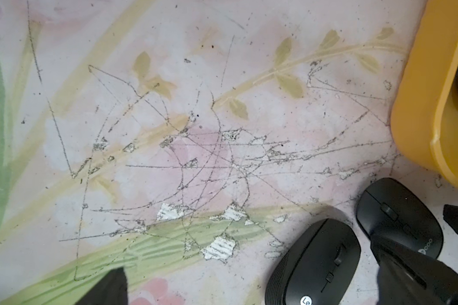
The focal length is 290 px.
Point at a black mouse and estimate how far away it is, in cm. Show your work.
Location: (313, 274)
Edges: (283, 256), (343, 294)
Apparent span = √((343 - 283)² + (294 - 256)²) = 71 px
Physical span ≈ 5.8 cm
Depth = focal length · physical span / apparent span = 290 · 5.8 / 71 = 23.7 cm
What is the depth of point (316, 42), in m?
0.255
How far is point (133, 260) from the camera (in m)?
0.230
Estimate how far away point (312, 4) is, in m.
0.251
